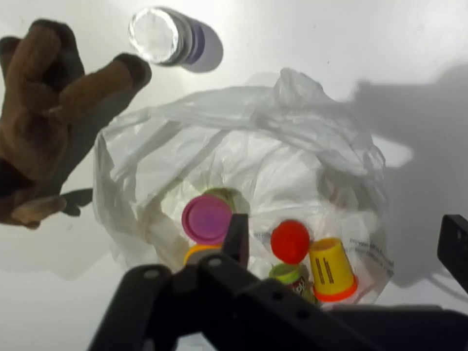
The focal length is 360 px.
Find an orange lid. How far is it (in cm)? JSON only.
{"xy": [330, 268], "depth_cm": 38.6}
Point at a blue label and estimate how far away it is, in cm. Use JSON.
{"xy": [162, 37], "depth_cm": 27.3}
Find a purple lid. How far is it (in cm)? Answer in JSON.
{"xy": [207, 219], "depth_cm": 35.6}
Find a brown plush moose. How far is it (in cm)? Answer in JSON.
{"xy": [32, 136], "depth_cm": 29.7}
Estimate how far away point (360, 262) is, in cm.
40.1
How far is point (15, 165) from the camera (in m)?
0.334
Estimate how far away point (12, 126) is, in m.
0.285
